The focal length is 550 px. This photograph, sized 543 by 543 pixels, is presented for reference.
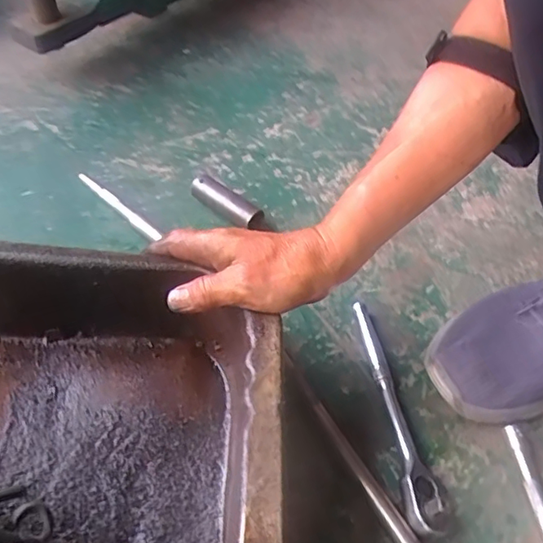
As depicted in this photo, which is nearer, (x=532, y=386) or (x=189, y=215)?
(x=532, y=386)

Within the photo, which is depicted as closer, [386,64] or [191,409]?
[191,409]

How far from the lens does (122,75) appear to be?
0.731 metres

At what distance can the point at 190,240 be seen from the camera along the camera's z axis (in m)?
0.385

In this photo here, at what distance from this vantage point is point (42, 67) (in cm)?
70.7

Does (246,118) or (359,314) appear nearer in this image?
(359,314)

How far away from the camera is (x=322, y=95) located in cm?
73.8

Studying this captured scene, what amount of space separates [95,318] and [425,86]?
0.299 metres

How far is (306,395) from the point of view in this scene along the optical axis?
0.439 meters

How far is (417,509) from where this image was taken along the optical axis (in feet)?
1.242

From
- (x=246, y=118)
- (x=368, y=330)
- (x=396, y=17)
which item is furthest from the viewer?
(x=396, y=17)

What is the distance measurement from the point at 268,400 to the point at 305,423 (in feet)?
0.364

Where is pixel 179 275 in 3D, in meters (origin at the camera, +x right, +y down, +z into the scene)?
(-0.066, 0.003, 0.395)

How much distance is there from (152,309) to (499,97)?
0.953 feet

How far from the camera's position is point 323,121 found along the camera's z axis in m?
0.700

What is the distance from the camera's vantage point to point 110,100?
27.03 inches

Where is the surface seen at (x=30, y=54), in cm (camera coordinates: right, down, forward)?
(-30.8, -27.8, 69.1)

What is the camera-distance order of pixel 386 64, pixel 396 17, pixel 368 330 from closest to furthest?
pixel 368 330 < pixel 386 64 < pixel 396 17

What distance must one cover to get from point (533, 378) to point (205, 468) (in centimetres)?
25.5

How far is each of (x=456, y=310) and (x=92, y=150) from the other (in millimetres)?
428

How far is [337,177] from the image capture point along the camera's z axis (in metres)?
0.627

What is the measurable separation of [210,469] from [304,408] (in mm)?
86

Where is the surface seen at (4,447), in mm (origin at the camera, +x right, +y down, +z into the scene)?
(-193, 127, 395)
